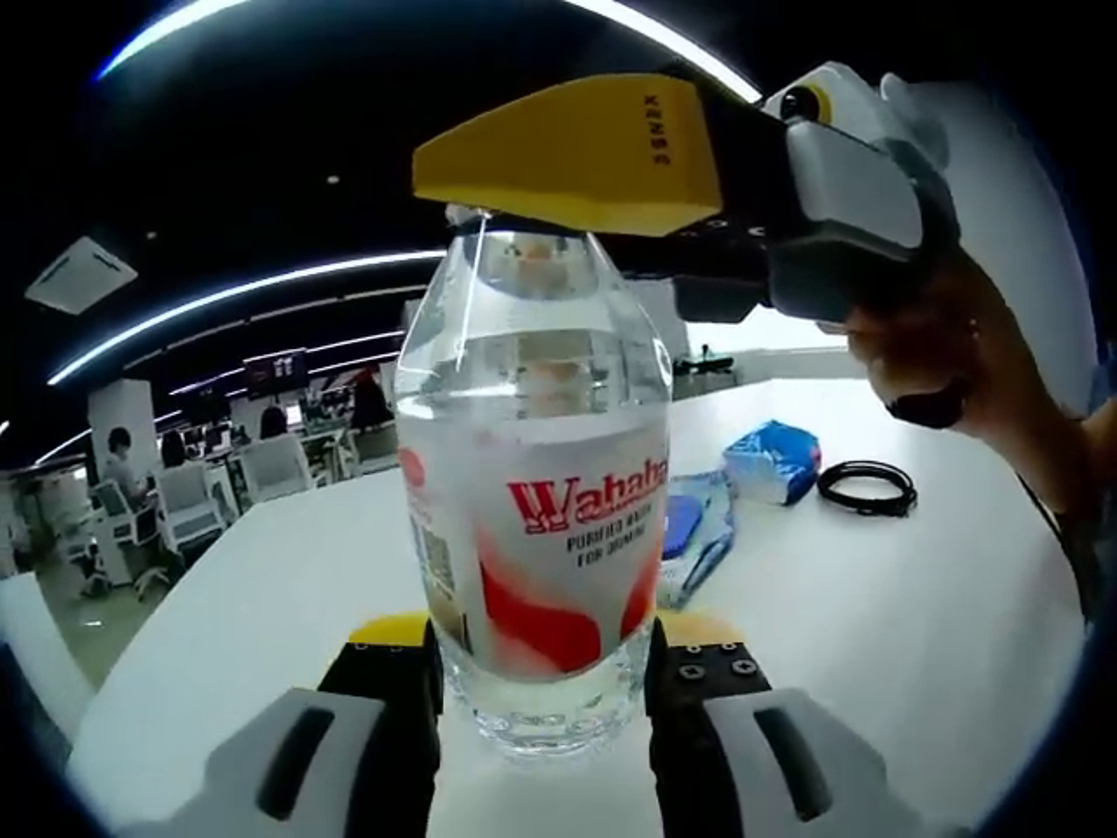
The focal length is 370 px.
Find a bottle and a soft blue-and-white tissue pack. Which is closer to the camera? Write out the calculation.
Bottle: at (533, 374), depth ≈ 5.9 cm
Soft blue-and-white tissue pack: at (688, 563), depth ≈ 25.2 cm
Depths: 5.9 < 25.2
Answer: bottle
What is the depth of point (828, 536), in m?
0.256
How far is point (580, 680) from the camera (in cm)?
7.6
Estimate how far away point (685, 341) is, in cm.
316.8
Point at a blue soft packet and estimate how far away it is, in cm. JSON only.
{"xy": [774, 461], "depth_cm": 34.9}
